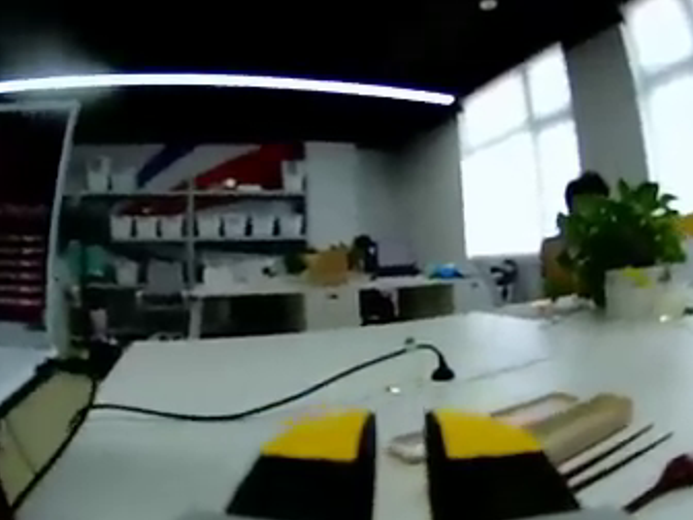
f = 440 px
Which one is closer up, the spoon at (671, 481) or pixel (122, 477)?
spoon at (671, 481)

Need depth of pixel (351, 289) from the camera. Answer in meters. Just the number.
3.100

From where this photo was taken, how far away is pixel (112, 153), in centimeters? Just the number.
464.8

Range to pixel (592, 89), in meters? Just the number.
2.649

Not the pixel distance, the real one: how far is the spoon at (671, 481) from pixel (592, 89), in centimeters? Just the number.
323.0

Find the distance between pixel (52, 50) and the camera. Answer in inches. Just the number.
114.3

